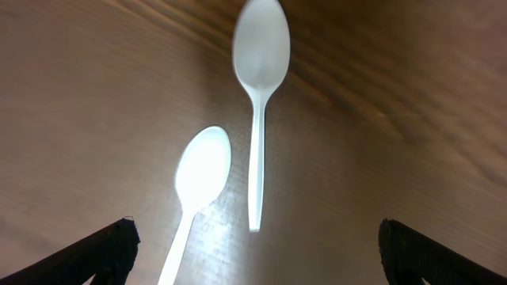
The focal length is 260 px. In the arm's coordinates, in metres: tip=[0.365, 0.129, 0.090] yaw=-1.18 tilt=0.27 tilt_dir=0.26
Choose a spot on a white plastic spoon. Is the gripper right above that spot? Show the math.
White plastic spoon: at (204, 161)
Going straight down, the gripper lands at: (249, 164)
Offset right in the picture ≈ -0.032 m
Offset up in the picture ≈ 0.003 m
Picture right, in the arm's axes = (cos(yaw), sin(yaw)) = (cos(-1.18), sin(-1.18)) = (0.381, -0.925)
Picture up, in the arm's axes = (-sin(yaw), cos(yaw)) = (0.925, 0.381)
Move = offset right * picture right + offset up * picture up = -0.032 * (0.381, -0.925) + 0.003 * (0.925, 0.381) = (-0.009, 0.031) m
Target = tip + move = (0.365, 0.129) + (-0.009, 0.031) = (0.356, 0.160) m
Distance to move = sqrt((-0.009)^2 + 0.031^2) = 0.032 m
Lined up (within 0.02 m)? 0.032 >= 0.02, so no
